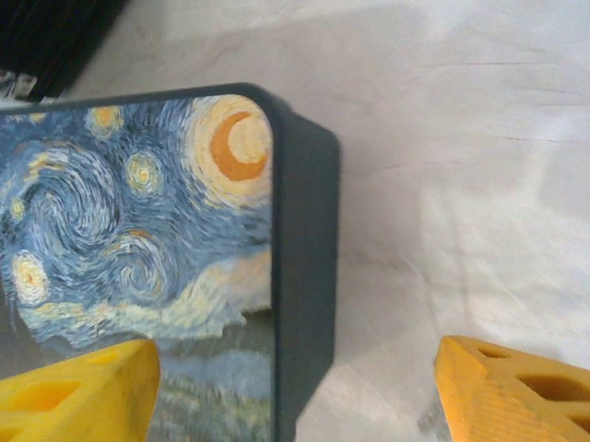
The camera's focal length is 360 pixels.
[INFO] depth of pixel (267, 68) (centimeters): 18.0
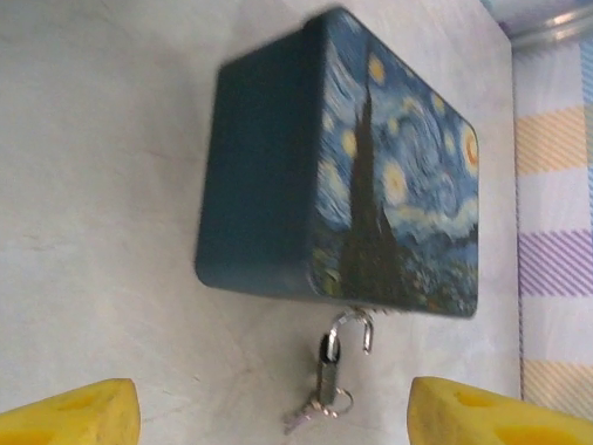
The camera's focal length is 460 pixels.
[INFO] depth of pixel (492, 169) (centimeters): 57.4
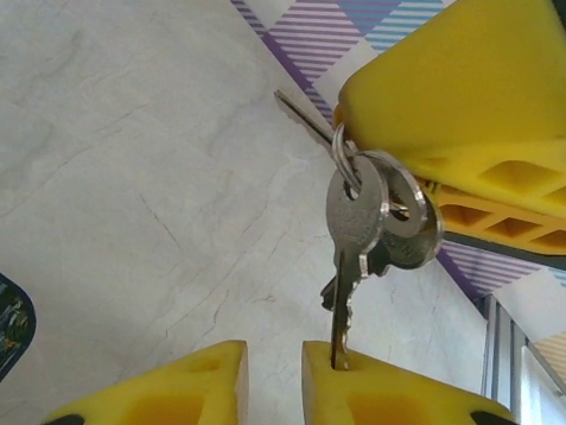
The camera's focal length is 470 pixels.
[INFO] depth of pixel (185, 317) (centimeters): 27.1
